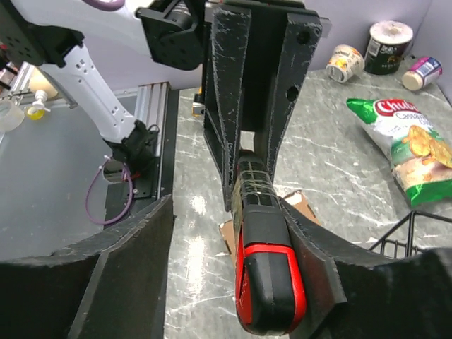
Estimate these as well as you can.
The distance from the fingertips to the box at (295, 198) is 43 centimetres.
